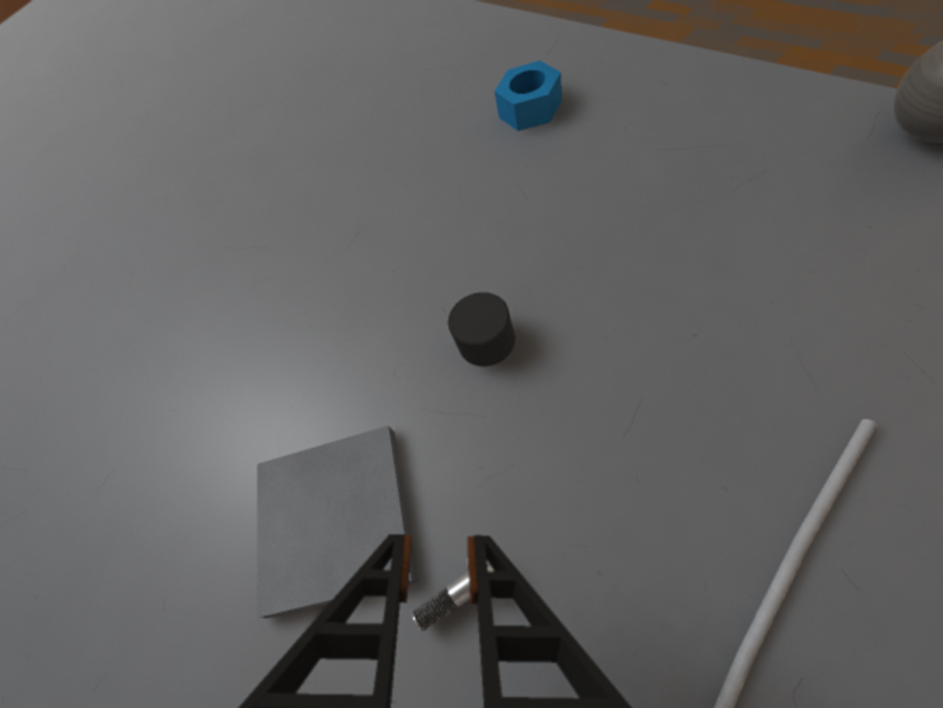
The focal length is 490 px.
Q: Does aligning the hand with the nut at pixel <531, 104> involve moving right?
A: Yes.
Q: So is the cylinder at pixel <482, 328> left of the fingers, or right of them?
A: right
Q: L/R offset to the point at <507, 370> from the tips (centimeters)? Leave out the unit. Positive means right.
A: 2.9
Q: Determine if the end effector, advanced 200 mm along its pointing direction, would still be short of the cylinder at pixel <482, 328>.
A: No.
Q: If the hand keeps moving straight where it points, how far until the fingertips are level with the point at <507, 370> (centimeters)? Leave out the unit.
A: 10.0
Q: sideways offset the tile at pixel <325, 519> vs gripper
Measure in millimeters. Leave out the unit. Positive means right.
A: -46
